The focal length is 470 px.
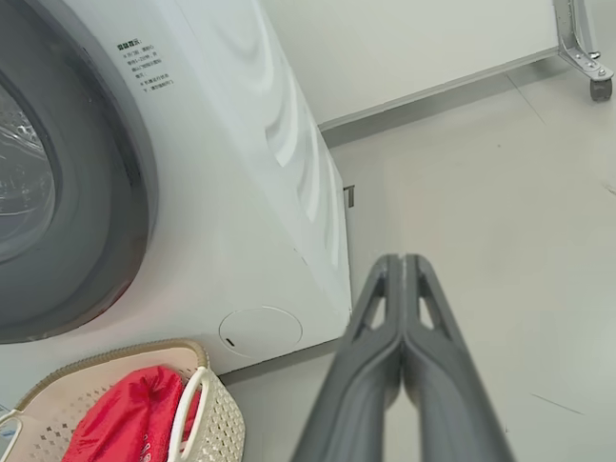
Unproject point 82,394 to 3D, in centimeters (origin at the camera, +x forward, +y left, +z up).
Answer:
(61.4, 28.1, -20.6)

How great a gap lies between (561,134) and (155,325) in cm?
69.5

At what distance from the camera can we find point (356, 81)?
941mm

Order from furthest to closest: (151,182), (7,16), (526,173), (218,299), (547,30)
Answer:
(547,30)
(526,173)
(218,299)
(151,182)
(7,16)

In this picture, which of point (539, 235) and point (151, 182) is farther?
point (539, 235)

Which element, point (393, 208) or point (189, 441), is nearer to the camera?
point (189, 441)

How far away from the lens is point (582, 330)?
465 mm

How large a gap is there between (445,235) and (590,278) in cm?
22.8

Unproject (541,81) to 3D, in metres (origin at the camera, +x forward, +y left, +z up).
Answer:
(0.923, -0.480, 0.313)

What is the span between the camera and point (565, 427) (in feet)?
1.308

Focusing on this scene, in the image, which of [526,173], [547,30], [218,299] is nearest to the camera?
[218,299]

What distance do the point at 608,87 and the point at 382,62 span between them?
0.417m

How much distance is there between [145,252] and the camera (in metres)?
0.480

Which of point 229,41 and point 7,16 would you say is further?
point 229,41

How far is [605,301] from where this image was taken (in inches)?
18.83

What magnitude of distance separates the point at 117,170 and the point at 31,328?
22.3cm

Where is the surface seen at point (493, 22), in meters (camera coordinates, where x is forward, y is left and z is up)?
(0.857, -0.347, 0.394)

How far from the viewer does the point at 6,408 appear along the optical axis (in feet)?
2.207

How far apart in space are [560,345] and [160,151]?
44.9 cm

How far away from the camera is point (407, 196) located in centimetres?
81.3

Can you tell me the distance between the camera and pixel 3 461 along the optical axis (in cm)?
55.1

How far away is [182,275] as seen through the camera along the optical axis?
1.740 feet

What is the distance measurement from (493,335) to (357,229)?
343 millimetres
